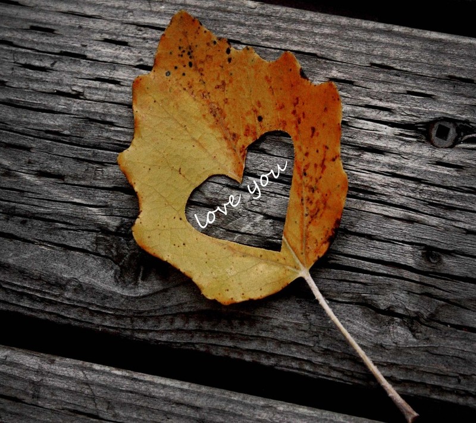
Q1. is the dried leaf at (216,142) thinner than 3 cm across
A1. No.

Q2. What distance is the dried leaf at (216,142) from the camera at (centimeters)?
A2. About 16.7 cm.

